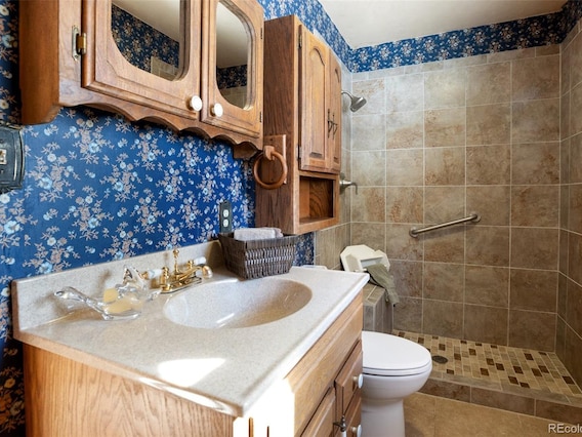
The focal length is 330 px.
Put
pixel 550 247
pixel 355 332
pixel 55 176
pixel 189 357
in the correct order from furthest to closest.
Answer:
pixel 550 247 → pixel 355 332 → pixel 55 176 → pixel 189 357

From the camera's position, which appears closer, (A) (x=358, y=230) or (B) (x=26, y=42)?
(B) (x=26, y=42)

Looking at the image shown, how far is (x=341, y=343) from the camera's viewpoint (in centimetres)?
95

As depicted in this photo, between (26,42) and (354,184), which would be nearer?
(26,42)

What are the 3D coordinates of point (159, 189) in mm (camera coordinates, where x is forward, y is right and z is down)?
(1024, -409, -91)

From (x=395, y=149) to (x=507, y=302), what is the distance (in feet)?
4.64

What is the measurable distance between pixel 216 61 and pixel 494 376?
2338 mm

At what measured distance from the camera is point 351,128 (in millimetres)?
2831

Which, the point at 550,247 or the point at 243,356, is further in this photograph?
the point at 550,247

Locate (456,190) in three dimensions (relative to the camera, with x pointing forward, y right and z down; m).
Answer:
(2.55, 1.26, -0.22)

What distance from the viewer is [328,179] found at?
191 cm

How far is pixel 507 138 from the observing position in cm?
240

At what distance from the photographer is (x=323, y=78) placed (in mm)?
1616

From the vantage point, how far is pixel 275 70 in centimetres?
141

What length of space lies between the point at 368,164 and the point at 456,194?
2.34ft

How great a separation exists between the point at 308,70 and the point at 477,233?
185cm

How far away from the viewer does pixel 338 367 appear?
927 mm

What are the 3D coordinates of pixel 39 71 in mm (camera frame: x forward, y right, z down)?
(639, -489, -286)

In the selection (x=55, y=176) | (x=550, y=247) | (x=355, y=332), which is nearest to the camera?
(x=55, y=176)

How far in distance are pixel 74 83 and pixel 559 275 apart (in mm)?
2883

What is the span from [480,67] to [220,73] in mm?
2246

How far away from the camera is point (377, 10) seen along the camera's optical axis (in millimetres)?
2230

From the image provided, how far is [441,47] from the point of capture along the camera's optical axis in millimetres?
2564
